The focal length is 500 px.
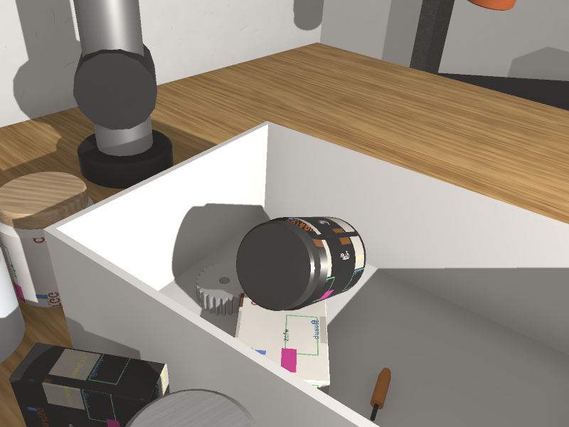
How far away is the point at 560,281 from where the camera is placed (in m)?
0.411

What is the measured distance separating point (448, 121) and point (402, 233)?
0.471 m

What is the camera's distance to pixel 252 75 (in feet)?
3.358

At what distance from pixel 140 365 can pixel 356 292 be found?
23.8cm

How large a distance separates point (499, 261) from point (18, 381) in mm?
378

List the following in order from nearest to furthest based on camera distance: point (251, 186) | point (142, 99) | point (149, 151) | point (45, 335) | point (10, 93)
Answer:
point (45, 335)
point (251, 186)
point (142, 99)
point (149, 151)
point (10, 93)

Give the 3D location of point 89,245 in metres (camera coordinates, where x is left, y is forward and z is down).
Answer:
(0.149, 0.381, 0.025)

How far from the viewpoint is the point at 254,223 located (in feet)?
1.883

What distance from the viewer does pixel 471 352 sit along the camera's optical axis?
1.413 ft

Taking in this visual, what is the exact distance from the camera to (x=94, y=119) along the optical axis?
576 mm

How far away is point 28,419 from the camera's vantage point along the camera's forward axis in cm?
32.0

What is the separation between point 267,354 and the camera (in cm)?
38.4

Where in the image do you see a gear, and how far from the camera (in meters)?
(219, 289), 0.450 meters

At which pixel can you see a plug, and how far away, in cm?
(380, 391), 38.0 cm

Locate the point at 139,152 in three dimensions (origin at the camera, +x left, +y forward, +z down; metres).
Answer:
(0.185, 0.632, -0.077)

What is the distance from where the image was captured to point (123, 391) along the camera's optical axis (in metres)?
0.295

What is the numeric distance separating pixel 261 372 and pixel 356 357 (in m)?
0.175

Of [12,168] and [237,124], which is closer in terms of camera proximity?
[12,168]

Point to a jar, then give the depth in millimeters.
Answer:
(299,261), 362 millimeters

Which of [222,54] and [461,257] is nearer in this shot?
[461,257]
